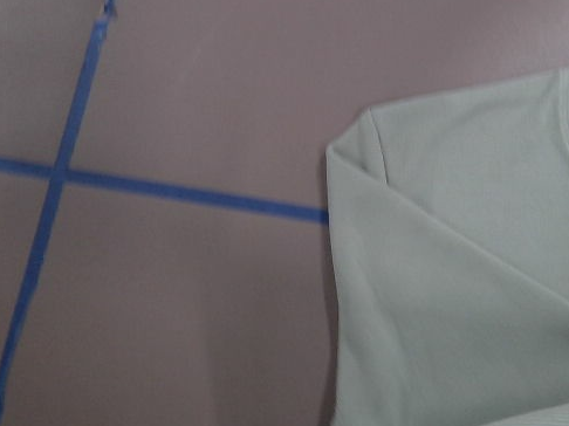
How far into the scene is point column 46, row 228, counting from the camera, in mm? 359
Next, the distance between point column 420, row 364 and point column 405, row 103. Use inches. 7
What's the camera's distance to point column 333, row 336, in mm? 335
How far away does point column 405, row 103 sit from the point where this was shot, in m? 0.38
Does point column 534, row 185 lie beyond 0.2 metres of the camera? yes
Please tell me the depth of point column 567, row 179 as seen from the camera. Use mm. 360
